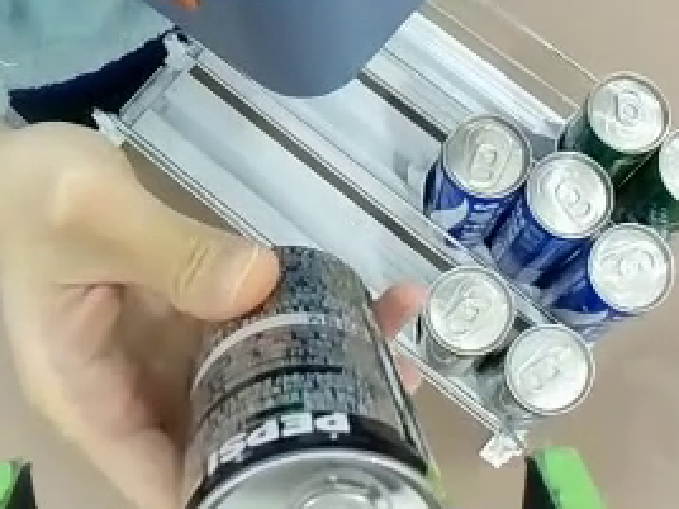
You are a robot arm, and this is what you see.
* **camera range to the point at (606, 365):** 0.634 meters.
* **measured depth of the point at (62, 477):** 0.617 meters.
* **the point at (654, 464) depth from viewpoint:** 0.618 meters.
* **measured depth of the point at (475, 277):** 0.520 meters.
